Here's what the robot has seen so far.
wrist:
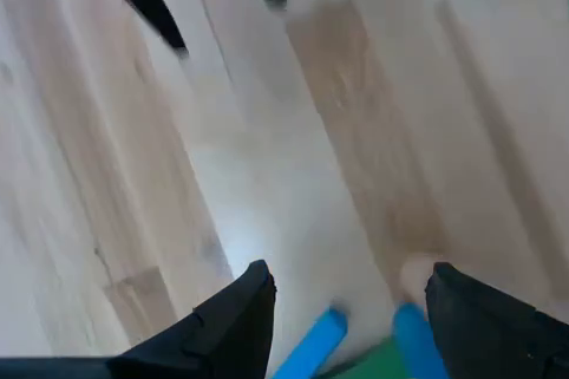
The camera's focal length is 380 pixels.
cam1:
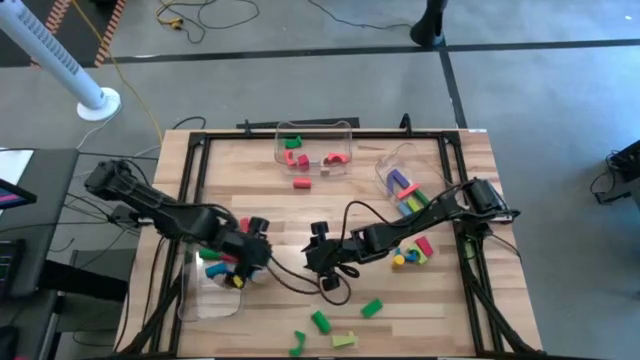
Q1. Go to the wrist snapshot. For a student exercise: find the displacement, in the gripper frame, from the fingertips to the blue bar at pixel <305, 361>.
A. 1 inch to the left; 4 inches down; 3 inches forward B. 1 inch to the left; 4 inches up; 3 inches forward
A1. A. 1 inch to the left; 4 inches down; 3 inches forward

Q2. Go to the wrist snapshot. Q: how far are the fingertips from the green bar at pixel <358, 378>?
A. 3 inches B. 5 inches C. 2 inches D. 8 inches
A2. B. 5 inches

